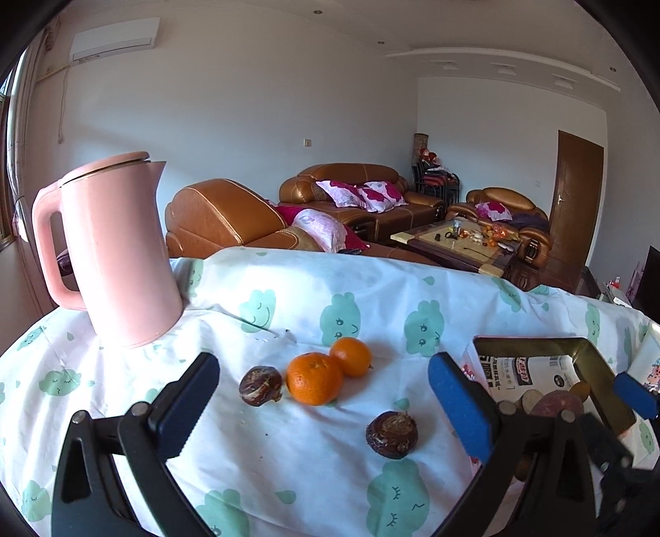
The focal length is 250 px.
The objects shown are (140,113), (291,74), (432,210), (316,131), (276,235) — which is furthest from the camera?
(432,210)

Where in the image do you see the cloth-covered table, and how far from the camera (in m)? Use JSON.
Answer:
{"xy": [288, 466], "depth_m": 0.143}

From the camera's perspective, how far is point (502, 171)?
9.839ft

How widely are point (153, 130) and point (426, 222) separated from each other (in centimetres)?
311.5

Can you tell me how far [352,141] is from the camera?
2931 mm

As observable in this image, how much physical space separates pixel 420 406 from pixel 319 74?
3.26 meters

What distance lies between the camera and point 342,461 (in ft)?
0.49

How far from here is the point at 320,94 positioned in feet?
7.76

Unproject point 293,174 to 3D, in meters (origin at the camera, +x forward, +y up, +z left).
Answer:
(2.582, 1.181, 0.316)

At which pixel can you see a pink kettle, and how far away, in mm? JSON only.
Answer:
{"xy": [115, 252], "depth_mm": 197}

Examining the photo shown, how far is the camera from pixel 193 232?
1.27 metres

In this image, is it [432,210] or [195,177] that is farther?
[432,210]

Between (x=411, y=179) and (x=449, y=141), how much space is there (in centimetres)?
101.4

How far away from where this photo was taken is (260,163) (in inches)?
89.49

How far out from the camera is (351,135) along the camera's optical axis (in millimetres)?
2897

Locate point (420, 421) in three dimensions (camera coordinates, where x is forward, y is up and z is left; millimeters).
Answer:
(173, -114, -80)

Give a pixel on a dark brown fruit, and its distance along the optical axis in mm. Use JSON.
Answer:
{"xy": [260, 386], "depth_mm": 177}

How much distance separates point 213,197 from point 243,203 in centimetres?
15.5

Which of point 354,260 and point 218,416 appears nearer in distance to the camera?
point 218,416

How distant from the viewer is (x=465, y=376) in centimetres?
8.3
